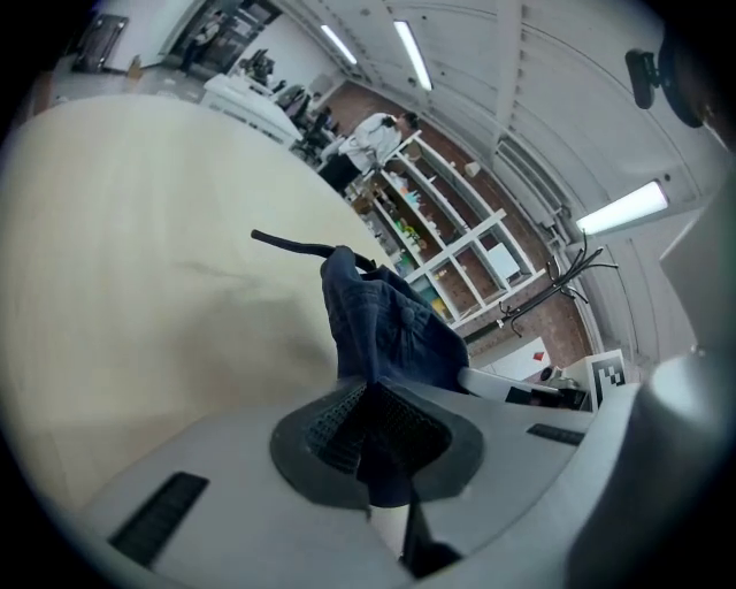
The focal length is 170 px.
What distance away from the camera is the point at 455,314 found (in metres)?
2.382

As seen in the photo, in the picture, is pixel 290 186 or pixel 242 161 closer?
pixel 242 161

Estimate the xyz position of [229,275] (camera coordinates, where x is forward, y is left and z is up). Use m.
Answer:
(0.170, 0.161, 0.017)

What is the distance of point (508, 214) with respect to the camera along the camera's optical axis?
2309 mm

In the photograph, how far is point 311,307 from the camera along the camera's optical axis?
249 millimetres

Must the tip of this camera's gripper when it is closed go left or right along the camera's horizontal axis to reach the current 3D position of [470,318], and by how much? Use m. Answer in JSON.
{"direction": "right", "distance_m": 1.388}

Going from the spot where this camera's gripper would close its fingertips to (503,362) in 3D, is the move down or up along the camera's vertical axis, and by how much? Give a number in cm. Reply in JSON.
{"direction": "down", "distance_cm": 101.3}

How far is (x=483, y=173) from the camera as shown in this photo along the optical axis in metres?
2.384

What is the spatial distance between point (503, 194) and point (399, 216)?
182.6cm

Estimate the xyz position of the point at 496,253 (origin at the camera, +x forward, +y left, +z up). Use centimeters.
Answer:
(205.6, -170.8, 49.2)

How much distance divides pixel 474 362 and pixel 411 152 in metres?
3.830

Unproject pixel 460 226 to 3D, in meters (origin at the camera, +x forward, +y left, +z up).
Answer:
(2.282, -1.302, 0.920)

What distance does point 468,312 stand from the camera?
252.8 centimetres

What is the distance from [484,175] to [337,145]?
2450 mm

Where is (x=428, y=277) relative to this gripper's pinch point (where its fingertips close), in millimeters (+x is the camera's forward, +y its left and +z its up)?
(2589, -918, 247)

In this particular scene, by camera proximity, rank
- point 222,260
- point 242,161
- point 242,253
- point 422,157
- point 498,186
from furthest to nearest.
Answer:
point 422,157, point 498,186, point 242,161, point 242,253, point 222,260

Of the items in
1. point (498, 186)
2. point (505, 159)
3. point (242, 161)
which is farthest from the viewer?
point (498, 186)

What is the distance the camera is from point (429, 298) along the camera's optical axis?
2.711 metres

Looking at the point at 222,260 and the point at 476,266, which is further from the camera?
the point at 476,266

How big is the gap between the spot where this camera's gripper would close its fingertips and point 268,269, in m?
0.203

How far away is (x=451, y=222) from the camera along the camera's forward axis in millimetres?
2693

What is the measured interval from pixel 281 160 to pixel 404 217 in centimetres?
288.3

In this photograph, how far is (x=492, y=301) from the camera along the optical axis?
2.096 metres

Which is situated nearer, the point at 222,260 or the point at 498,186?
the point at 222,260

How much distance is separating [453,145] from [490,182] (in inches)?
40.12

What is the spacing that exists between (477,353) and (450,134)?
4093mm

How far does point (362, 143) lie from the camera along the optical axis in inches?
60.33
